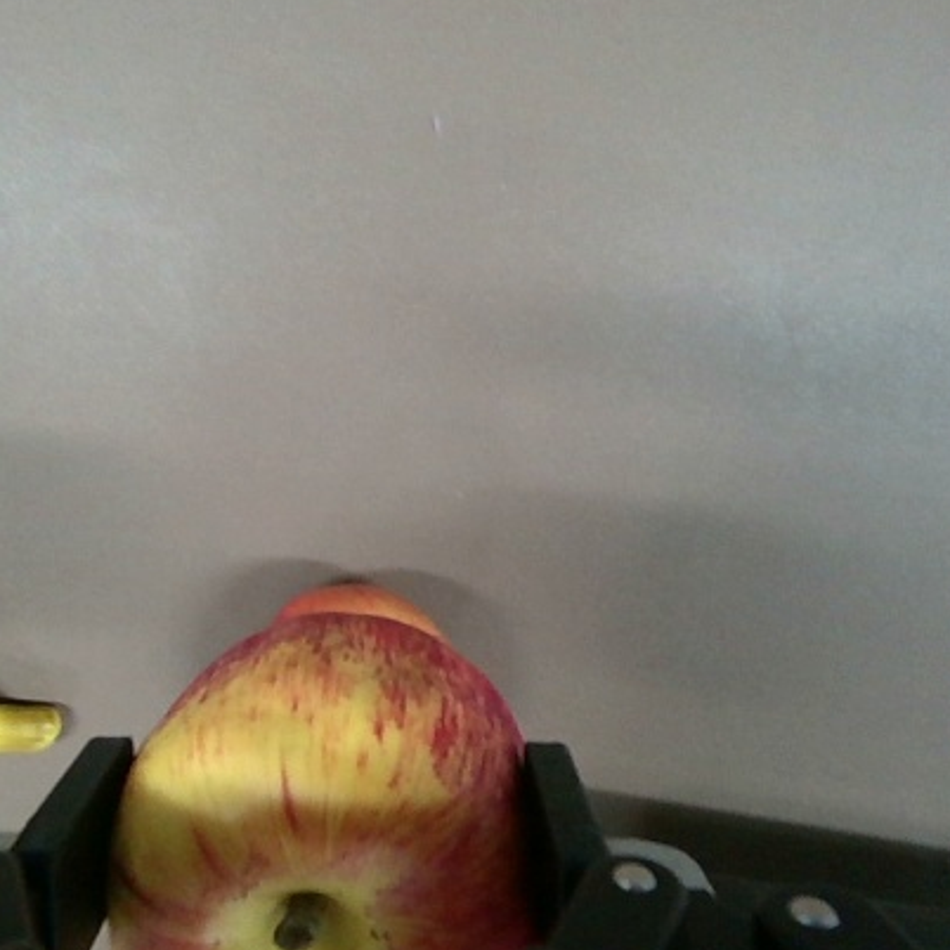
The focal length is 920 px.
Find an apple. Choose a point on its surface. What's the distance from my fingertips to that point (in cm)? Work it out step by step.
Where the fingertips would meet: pixel (325, 810), depth ~ 16.4 cm
Apple: pixel (320, 825), depth ~ 12.2 cm
Forward = object depth - fingertip depth = 12.2 - 16.4 = -4.2 cm
Right of the fingertips ~ 0.2 cm
Down from the fingertips ~ -1.4 cm
Straight-line distance = sqrt(forward**2 + right**2 + down**2) = sqrt((-4.2)**2 + 0.2**2 + (-1.4)**2) = 4.4 cm
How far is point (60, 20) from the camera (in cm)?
31.3
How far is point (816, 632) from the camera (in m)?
0.36
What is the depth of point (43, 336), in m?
0.34
